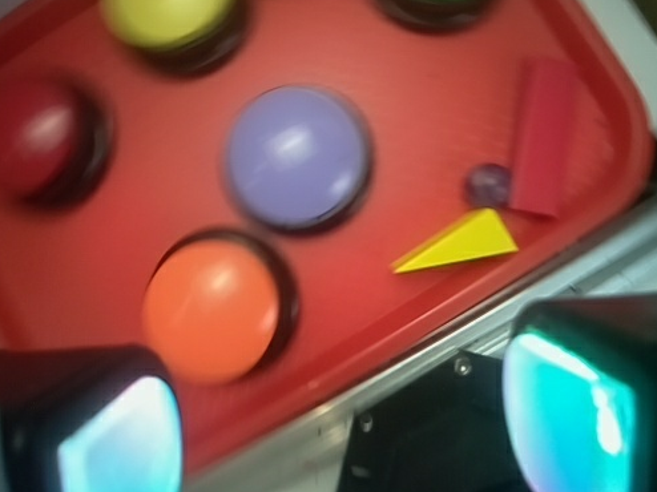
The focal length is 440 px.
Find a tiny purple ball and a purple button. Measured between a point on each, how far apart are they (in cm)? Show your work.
Tiny purple ball: pixel (486, 182), depth ≈ 24.0 cm
Purple button: pixel (298, 154), depth ≈ 23.3 cm
Gap across the image ≈ 10.3 cm
Depth gap = 24.0 − 23.3 = 0.7 cm
Distance = √(gap across the image² + depth gap²) = √(10.3² + 0.7²) = 10.3 cm
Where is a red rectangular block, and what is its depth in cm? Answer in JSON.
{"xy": [545, 136], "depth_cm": 25.0}
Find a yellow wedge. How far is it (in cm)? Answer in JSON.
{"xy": [458, 245], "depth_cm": 23.1}
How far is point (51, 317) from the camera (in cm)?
25.9
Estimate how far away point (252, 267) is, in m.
0.231
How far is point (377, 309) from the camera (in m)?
0.255
